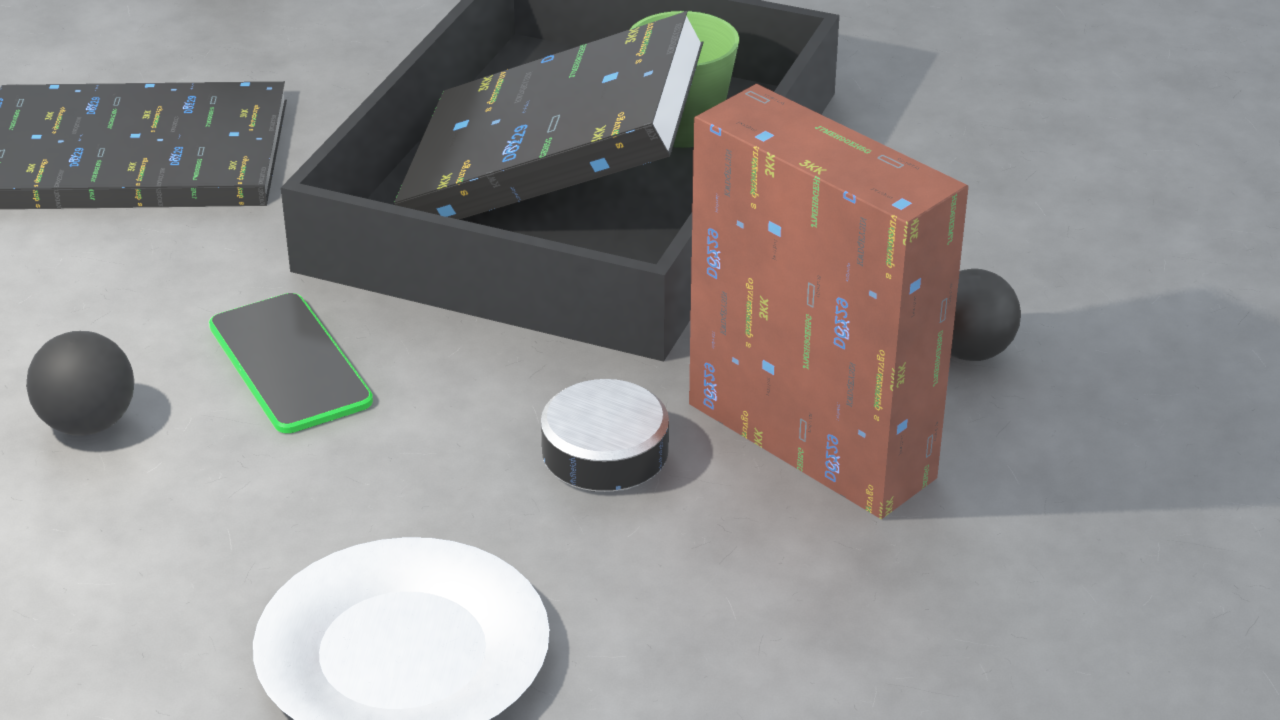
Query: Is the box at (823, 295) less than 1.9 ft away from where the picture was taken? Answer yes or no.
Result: No.
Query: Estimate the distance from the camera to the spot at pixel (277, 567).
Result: 4.7 ft.
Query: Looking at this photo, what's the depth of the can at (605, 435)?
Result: Somewhere near 4.8 ft.
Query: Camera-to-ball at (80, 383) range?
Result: Depth: 4.8 ft.
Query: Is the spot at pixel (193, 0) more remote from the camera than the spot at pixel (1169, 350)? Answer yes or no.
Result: Yes.
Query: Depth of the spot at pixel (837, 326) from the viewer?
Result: Close to 4.6 ft.
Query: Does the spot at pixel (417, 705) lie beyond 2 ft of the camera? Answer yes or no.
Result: Yes.
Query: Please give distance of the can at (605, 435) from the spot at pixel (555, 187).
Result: They're about 0.9 ft apart.
